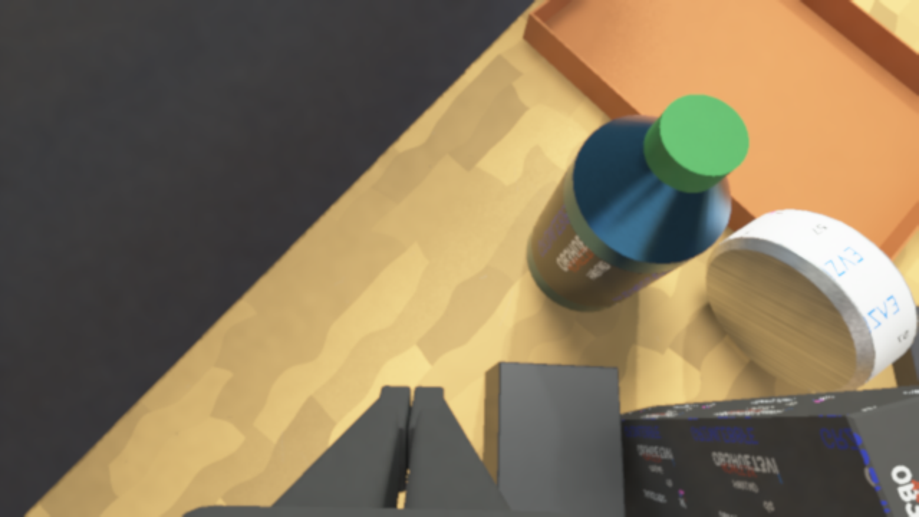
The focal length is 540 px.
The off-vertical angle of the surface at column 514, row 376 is 90 degrees.
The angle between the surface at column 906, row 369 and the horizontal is 90 degrees.
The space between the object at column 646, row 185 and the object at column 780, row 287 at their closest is 2.3 centimetres.
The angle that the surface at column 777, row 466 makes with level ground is 90 degrees.
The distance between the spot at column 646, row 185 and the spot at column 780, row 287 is 9.9 centimetres.
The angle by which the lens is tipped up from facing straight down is 18 degrees.
